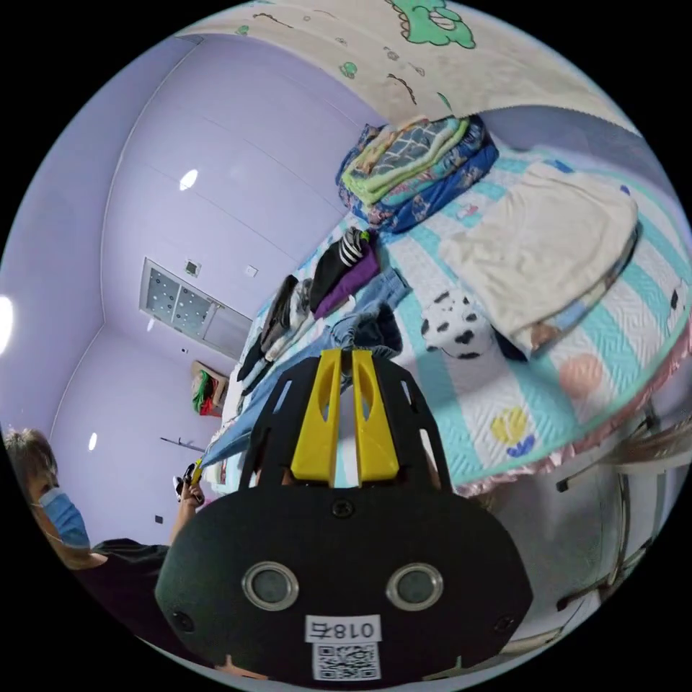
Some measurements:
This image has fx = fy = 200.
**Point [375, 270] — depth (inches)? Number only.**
22.4

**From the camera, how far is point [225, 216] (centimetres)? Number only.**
111.4

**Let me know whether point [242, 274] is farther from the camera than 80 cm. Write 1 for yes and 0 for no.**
1

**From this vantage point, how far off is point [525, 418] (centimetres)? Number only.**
19.4

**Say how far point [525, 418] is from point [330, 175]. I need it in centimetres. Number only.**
152.9

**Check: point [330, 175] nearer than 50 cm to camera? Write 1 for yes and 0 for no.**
0

